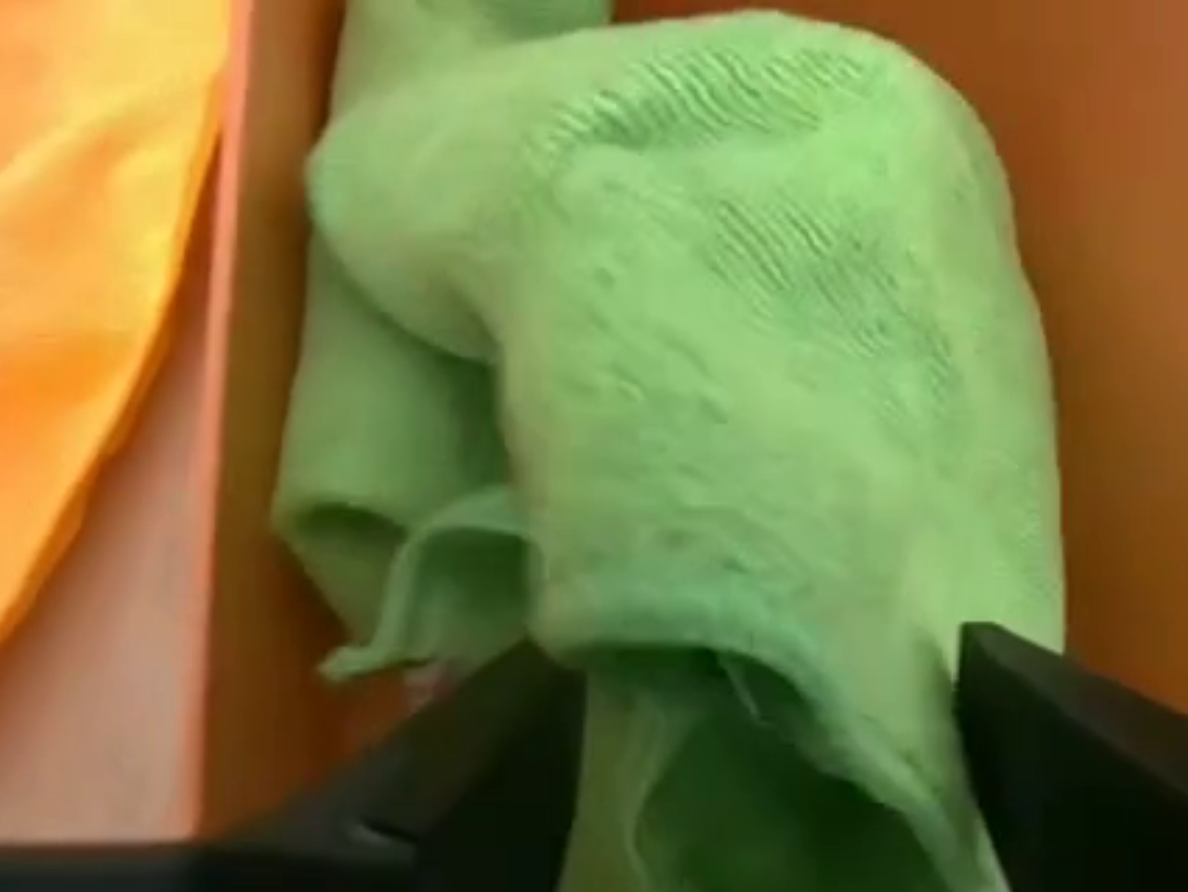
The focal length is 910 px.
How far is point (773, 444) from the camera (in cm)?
11.0
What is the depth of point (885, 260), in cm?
12.6
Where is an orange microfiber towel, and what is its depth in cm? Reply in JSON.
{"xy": [4, 124], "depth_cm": 19.6}
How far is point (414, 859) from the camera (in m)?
0.057
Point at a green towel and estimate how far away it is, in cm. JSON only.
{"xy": [673, 419], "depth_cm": 10.9}
